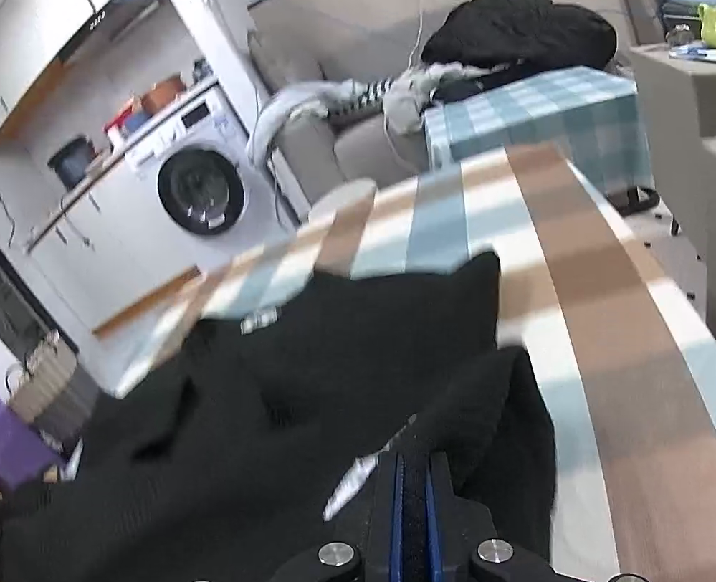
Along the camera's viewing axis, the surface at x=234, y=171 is 209.7 centimeters out.
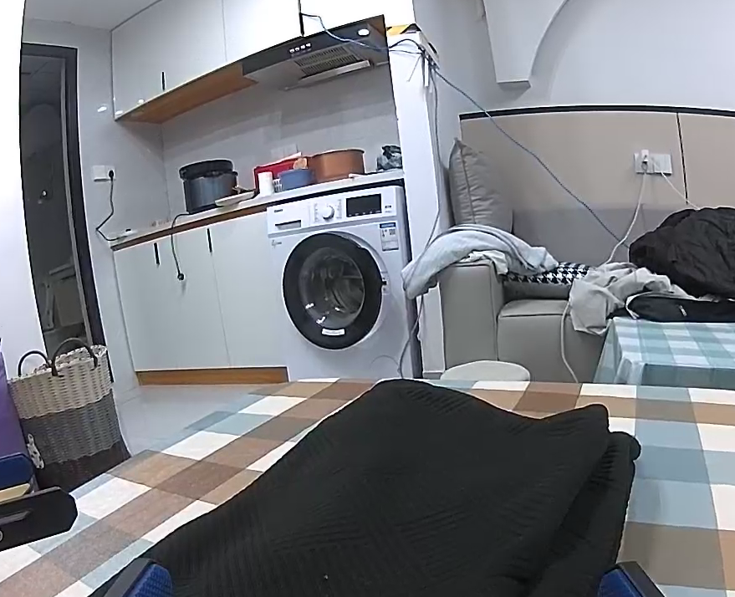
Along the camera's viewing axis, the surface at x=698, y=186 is 225.0 centimeters out.
